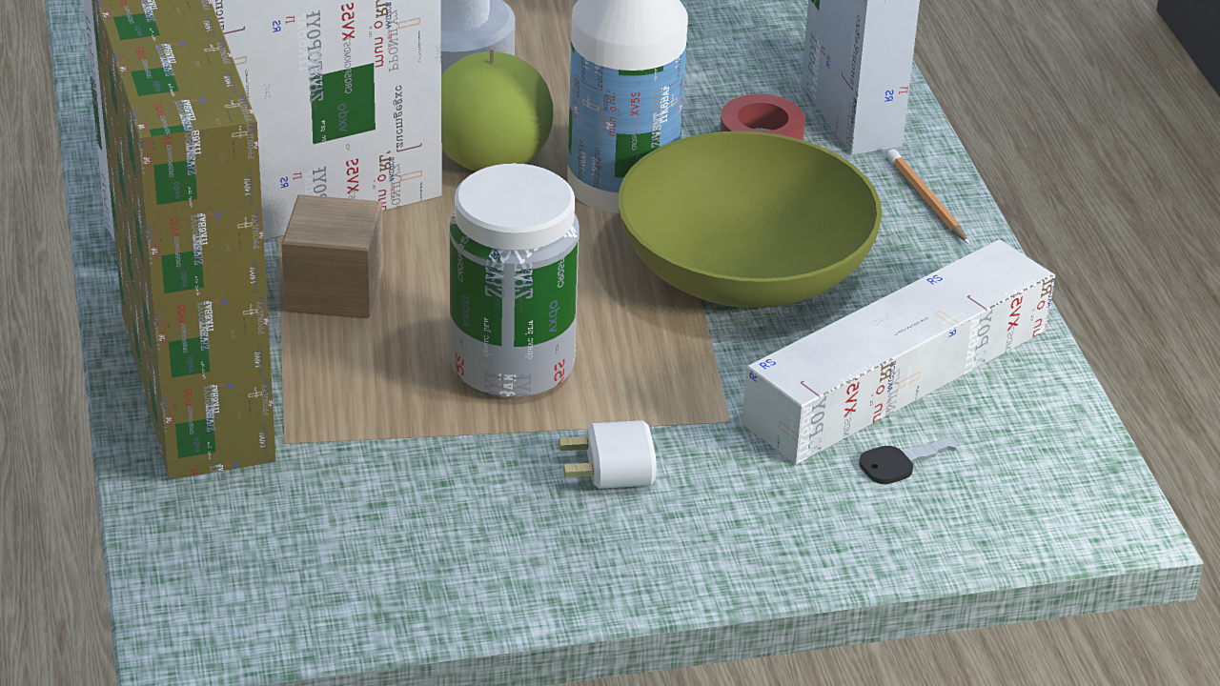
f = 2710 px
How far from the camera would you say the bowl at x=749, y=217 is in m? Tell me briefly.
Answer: Approximately 1.62 m.
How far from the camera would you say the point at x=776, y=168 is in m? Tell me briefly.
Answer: Approximately 1.63 m.
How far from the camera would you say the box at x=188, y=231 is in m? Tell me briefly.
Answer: Approximately 1.33 m.
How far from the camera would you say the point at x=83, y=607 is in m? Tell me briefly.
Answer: Approximately 2.47 m.
